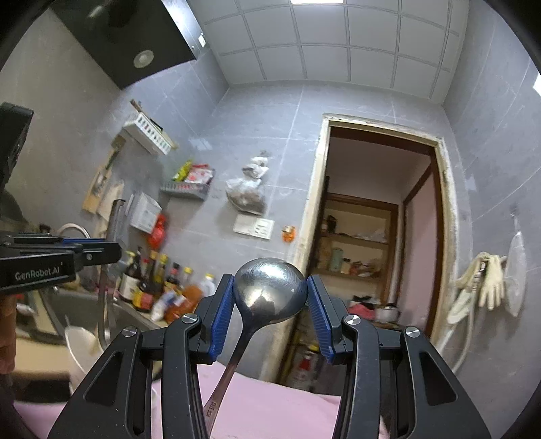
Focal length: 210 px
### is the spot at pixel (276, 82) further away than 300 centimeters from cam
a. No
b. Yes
a

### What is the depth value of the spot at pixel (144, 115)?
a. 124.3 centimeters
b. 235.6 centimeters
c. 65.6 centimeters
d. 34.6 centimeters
c

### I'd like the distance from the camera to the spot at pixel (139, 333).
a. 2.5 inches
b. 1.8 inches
a

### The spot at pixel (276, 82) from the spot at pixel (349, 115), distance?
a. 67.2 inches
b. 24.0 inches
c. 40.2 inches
b

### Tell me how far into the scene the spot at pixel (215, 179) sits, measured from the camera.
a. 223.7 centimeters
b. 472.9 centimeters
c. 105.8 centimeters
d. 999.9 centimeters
c

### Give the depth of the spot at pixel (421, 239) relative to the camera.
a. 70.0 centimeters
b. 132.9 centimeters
b

